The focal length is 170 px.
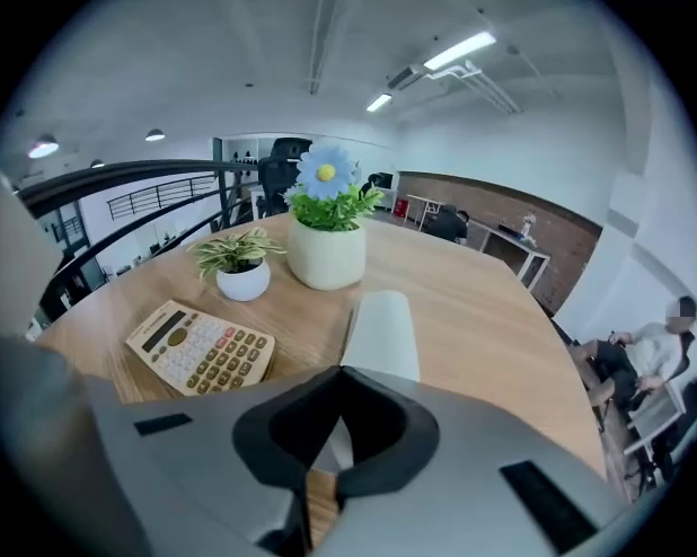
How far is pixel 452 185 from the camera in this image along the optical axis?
10.018 ft

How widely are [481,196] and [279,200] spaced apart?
10.933 feet

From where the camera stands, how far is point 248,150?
454.6 centimetres

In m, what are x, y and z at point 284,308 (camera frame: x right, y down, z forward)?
(-0.079, 0.037, 0.201)

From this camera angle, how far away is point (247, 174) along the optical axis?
201.19 inches

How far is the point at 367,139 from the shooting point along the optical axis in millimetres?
4157

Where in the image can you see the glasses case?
[381, 328]

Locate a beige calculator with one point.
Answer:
(201, 348)

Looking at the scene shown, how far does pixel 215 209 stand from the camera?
10.983 feet

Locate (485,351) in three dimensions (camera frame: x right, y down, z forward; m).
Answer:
(0.181, 0.095, 0.178)

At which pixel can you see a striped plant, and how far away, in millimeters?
(240, 266), 192 millimeters

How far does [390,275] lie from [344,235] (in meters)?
0.141

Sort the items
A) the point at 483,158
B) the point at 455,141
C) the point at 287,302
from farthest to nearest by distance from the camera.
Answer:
1. the point at 455,141
2. the point at 483,158
3. the point at 287,302

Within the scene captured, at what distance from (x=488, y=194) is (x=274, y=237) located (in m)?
3.557

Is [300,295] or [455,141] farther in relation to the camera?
[455,141]

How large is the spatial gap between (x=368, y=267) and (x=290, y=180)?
1236 millimetres

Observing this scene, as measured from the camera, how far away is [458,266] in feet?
1.272

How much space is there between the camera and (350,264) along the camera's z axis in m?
0.225

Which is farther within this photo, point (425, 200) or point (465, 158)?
point (425, 200)

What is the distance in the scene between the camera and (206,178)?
3939mm

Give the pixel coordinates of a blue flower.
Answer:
[325, 173]
